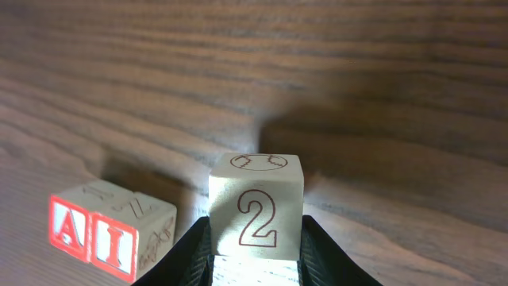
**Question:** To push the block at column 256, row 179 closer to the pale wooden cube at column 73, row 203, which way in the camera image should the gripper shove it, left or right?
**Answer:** Left

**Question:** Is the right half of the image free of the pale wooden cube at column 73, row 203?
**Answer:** Yes

